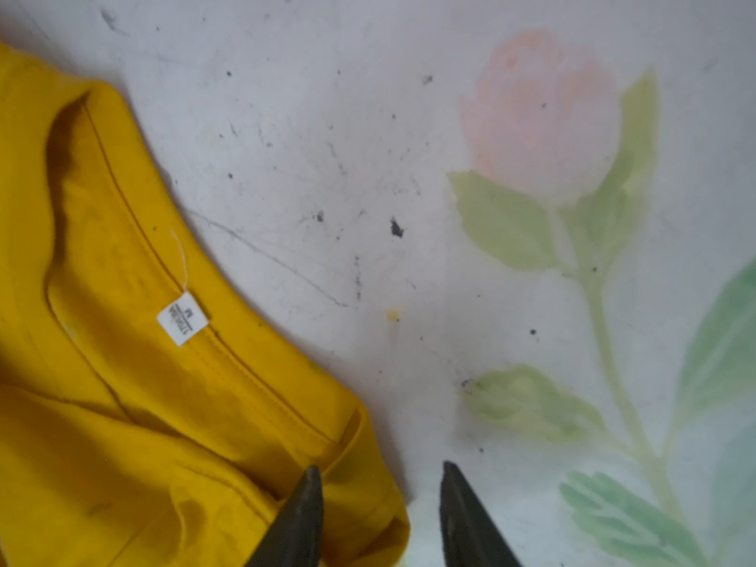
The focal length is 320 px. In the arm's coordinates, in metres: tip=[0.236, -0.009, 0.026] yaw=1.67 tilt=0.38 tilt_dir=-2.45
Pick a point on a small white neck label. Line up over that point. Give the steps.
Small white neck label: pixel (180, 317)
Where the gripper would land: (389, 445)
Error right in the picture ~ -0.074 m
Error up in the picture ~ 0.042 m
Picture right, in the arm's axes = (cos(yaw), sin(yaw)) = (cos(1.67), sin(1.67)) = (-0.099, 0.995)
Picture up, in the arm's axes = (-sin(yaw), cos(yaw)) = (-0.995, -0.099)
Move = error right * picture right + error up * picture up = -0.074 * (-0.099, 0.995) + 0.042 * (-0.995, -0.099) = (-0.034, -0.078) m
New position = tip + move = (0.236, -0.009) + (-0.034, -0.078) = (0.202, -0.087) m
Distance to move = sqrt((-0.034)**2 + (-0.078)**2) = 0.085 m
Lined up before moving (within 0.02 m)? 0.085 >= 0.02, so no
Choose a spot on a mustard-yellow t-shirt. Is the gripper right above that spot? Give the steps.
Mustard-yellow t-shirt: pixel (124, 447)
Where the gripper would land: (389, 445)
Error right in the picture ~ -0.102 m
Error up in the picture ~ -0.006 m
Picture right, in the arm's axes = (cos(yaw), sin(yaw)) = (cos(1.67), sin(1.67)) = (-0.099, 0.995)
Picture up, in the arm's axes = (-sin(yaw), cos(yaw)) = (-0.995, -0.099)
Move = error right * picture right + error up * picture up = -0.102 * (-0.099, 0.995) + (-0.006) * (-0.995, -0.099) = (0.016, -0.101) m
New position = tip + move = (0.236, -0.009) + (0.016, -0.101) = (0.252, -0.110) m
Distance to move = sqrt(0.016**2 + (-0.101)**2) = 0.102 m
Lined up (within 0.02 m)? 0.102 >= 0.02, so no
